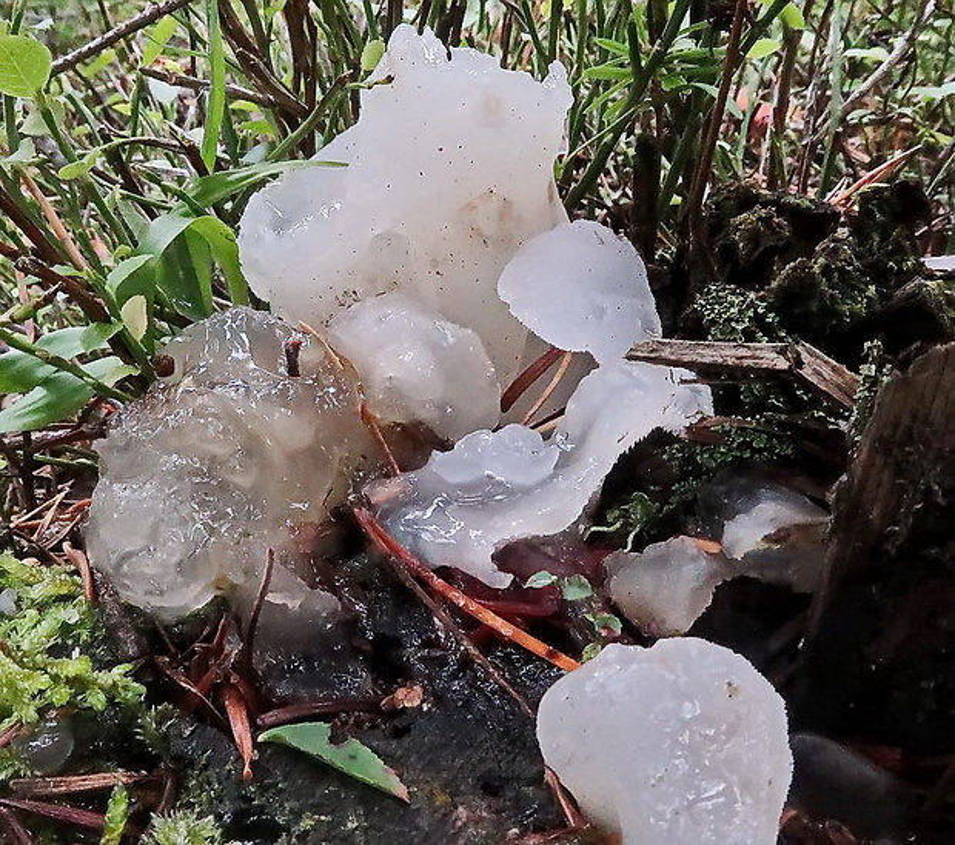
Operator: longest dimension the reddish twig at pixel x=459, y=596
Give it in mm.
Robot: about 38 mm
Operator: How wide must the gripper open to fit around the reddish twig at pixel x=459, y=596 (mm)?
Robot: about 2 mm
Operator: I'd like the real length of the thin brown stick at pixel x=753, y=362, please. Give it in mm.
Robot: about 32 mm
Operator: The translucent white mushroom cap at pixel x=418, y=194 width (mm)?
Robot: about 47 mm
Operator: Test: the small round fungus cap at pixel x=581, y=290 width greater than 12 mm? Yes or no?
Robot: yes
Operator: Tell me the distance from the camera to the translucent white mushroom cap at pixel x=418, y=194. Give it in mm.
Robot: about 225 mm
